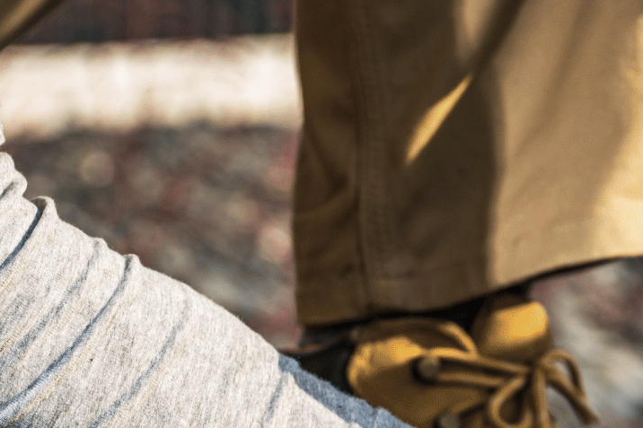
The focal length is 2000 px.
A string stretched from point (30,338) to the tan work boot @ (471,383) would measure 39.2 cm.
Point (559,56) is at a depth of 111.6 cm.
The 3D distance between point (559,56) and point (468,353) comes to 18.4 cm.
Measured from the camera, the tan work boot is 105.5 cm away.
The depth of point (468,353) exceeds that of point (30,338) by 36.3 cm.
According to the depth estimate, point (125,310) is 70.7 cm from the camera.
